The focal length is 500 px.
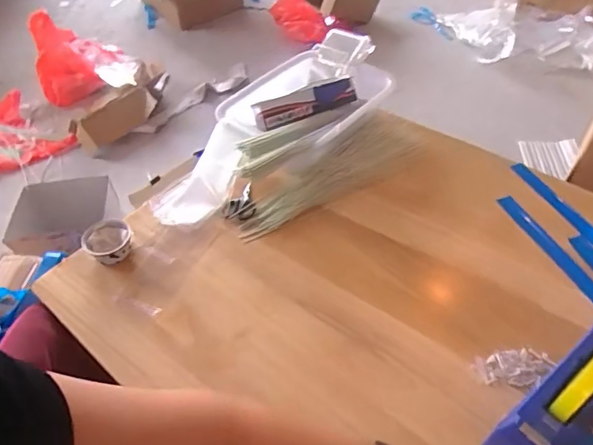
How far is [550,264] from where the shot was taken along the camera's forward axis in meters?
0.836

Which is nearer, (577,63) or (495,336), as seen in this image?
(495,336)

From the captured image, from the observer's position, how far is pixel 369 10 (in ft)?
8.541

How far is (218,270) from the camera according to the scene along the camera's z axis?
0.848m

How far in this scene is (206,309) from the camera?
78.7cm

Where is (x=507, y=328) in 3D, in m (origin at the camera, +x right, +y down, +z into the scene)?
(0.317, 0.160, 0.773)

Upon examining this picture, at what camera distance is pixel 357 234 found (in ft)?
2.968

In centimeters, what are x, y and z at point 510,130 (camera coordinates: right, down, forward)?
(89.8, -38.9, 215.9)

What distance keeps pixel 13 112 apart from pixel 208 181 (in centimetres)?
174.7

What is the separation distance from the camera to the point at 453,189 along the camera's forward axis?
3.170 ft

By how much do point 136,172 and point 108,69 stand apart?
808 mm

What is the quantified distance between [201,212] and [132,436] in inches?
26.03

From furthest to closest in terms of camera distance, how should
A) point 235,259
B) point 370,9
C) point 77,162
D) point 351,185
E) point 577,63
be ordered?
point 370,9 > point 577,63 > point 77,162 > point 351,185 > point 235,259

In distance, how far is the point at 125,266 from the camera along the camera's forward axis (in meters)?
0.862

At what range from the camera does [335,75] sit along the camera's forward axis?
45.30 inches

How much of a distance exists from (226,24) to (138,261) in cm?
214.3

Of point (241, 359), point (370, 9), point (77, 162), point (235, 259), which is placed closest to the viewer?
point (241, 359)

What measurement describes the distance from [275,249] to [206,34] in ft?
7.251

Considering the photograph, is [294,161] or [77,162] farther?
[77,162]

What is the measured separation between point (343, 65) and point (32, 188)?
0.976m

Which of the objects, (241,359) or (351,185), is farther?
(351,185)

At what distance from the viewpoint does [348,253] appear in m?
0.877

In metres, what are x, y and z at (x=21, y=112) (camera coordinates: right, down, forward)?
(-1.266, -0.509, 2.218)
